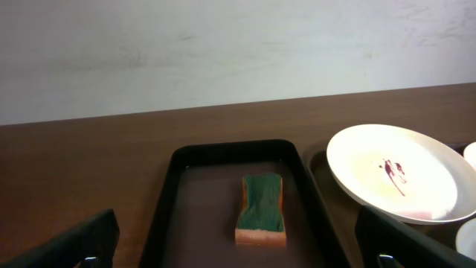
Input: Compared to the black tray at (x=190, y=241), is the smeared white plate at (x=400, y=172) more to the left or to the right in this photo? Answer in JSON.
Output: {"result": "right"}
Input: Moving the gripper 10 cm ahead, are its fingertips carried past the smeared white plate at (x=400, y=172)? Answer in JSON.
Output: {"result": false}
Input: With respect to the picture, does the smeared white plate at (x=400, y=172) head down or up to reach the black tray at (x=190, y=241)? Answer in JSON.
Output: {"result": "down"}
